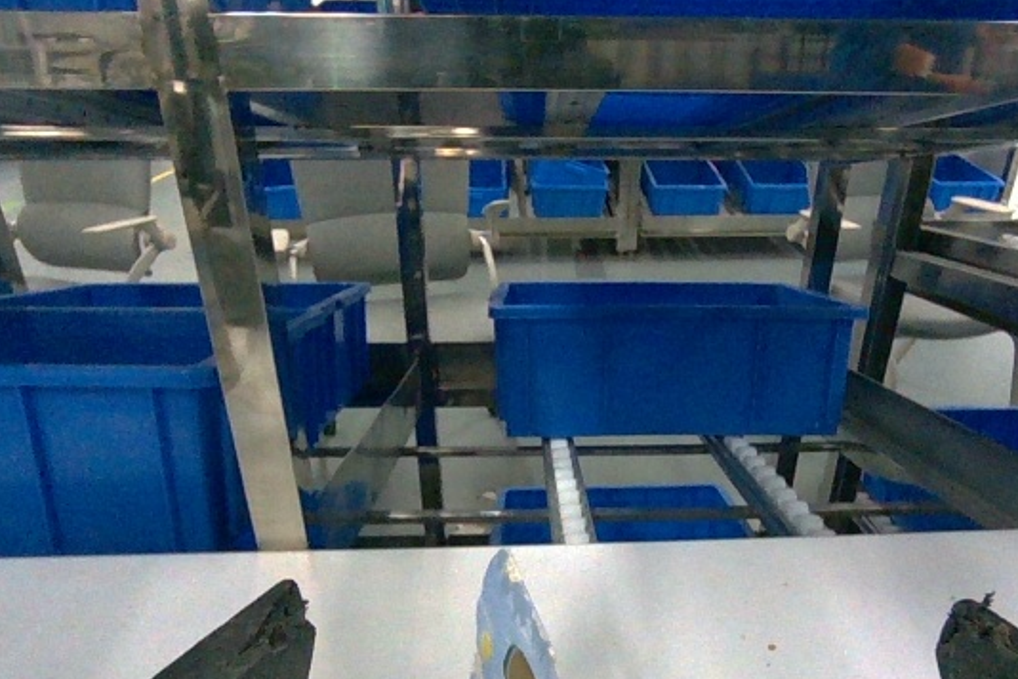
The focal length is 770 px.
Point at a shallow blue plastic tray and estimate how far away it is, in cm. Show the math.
Pixel: (593, 357)
Endpoints: (496, 359), (845, 359)
Size in pixels = 845 − 496 = 349 px
True size ≈ 43.7 cm
Distance = focal length × true size / size in pixels = 770 × 43.7 / 349 = 96.4 cm
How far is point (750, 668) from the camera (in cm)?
46.8
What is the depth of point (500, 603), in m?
0.301
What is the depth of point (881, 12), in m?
0.452
